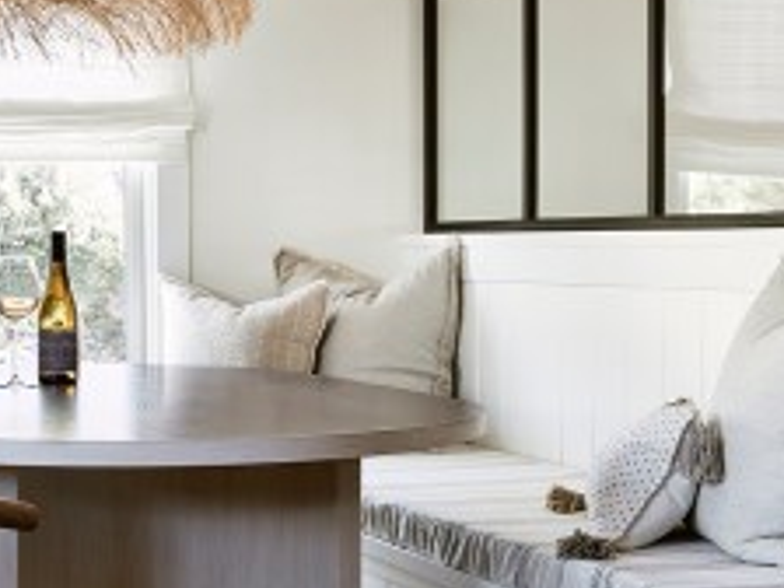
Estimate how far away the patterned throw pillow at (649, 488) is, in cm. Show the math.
Edges: (690, 400), (576, 558)
True span ~ 31.9 cm
Span in pixels = sqrt((690 - 576)**2 + (558 - 400)**2) = 195 px
Focal length ~ 1910 px
Distance = focal length * true span / span in pixels = 1910 * 31.9 / 195 = 312.5 cm
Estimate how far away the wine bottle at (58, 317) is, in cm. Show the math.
Edges: (58, 229), (58, 386)
True span ~ 30.0 cm
Span in pixels = 386 - 229 = 157 px
Distance = focal length * true span / span in pixels = 1910 * 30.0 / 157 = 365.0 cm
